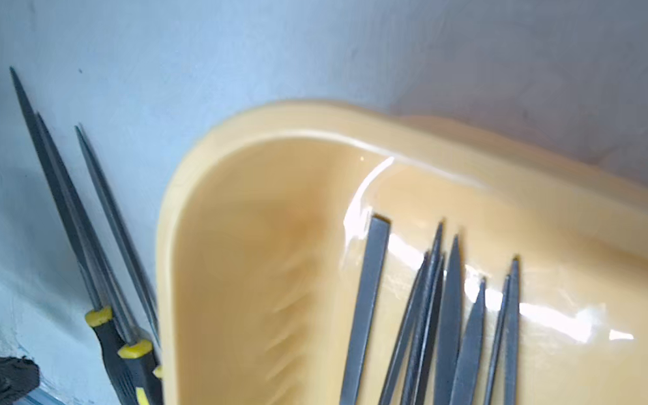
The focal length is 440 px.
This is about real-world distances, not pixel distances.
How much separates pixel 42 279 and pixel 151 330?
101mm

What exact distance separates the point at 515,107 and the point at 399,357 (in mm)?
91

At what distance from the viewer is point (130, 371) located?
0.848 ft

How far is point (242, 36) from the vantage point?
166mm

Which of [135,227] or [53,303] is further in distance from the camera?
[53,303]

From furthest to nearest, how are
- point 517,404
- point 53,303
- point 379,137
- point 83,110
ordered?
point 53,303, point 83,110, point 517,404, point 379,137

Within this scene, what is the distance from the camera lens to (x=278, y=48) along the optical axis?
0.16m

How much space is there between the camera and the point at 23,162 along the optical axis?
0.874 feet

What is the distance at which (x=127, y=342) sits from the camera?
25.8cm

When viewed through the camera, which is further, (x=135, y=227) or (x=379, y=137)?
(x=135, y=227)

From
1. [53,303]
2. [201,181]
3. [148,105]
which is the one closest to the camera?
[201,181]

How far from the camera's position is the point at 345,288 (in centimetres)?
16.5

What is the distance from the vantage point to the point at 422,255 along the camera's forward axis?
145 millimetres

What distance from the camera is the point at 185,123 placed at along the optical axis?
0.19 meters

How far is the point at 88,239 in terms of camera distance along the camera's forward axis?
0.841 feet

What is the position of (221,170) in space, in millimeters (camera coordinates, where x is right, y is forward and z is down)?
(-19, 96, -5)

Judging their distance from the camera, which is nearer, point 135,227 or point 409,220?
point 409,220

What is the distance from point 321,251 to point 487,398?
77 mm

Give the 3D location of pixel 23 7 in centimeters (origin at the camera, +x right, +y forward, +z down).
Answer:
(-12.3, 22.5, -7.4)

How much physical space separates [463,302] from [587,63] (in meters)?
0.08

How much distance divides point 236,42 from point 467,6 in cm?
8.2

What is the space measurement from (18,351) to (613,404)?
0.40m

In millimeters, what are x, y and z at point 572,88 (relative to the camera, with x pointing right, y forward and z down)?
(66, 110, -28)
